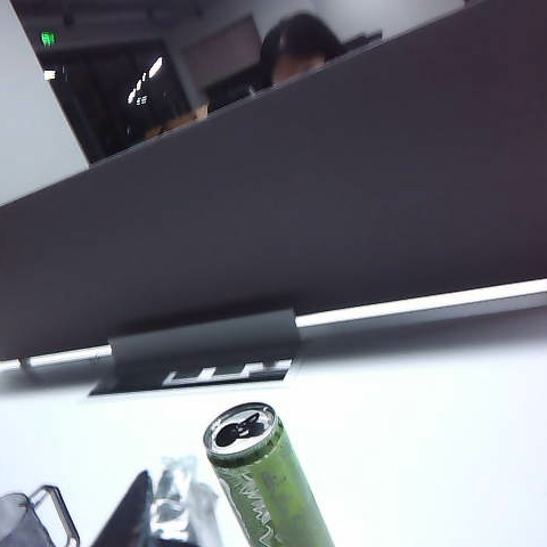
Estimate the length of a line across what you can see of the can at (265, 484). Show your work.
True size: about 5.2 cm
Endpoints: (230, 500), (301, 469)
Apparent size = sqrt((301 - 230)^2 + (500 - 469)^2) = 77 px
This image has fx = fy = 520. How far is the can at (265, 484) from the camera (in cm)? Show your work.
Depth = focal length * true size / apparent size = 520 * 5.2 / 77 = 35.1 cm
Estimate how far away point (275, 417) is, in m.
0.35
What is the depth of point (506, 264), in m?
0.60
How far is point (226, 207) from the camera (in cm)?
72.1
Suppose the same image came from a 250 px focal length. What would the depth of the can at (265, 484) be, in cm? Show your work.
Depth = focal length * true size / apparent size = 250 * 5.2 / 77 = 16.9 cm
